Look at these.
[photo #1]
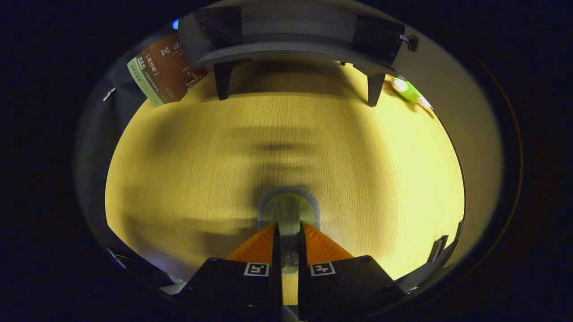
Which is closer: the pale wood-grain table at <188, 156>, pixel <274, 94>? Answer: the pale wood-grain table at <188, 156>
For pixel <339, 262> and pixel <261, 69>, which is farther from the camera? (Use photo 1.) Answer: pixel <261, 69>
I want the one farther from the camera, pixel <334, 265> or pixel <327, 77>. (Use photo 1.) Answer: pixel <327, 77>
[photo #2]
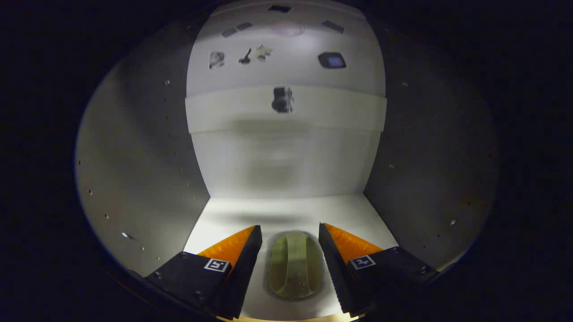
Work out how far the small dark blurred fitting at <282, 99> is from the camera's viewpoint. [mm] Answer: 194 mm
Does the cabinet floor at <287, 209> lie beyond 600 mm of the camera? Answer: nope
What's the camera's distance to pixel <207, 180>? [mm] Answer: 259 mm
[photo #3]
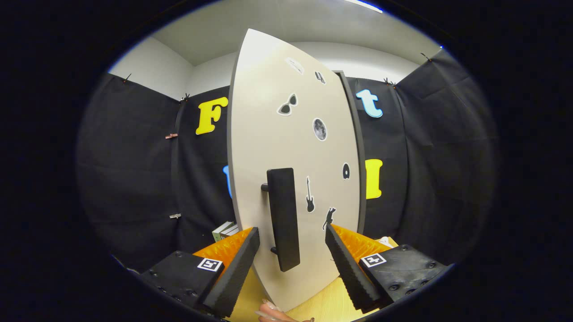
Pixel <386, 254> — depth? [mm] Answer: 67 mm
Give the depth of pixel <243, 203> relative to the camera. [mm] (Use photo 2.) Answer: 269 mm
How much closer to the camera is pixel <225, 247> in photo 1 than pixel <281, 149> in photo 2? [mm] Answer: 87 mm
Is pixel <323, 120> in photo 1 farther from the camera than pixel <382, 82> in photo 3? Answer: nope
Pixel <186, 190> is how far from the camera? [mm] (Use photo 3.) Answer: 927 mm
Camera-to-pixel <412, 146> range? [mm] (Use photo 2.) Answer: 160 mm
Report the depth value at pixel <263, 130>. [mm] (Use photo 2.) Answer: 218 mm
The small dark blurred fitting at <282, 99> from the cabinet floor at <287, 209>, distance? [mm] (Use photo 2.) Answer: 215 mm
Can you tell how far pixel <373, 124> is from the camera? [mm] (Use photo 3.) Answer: 938 mm
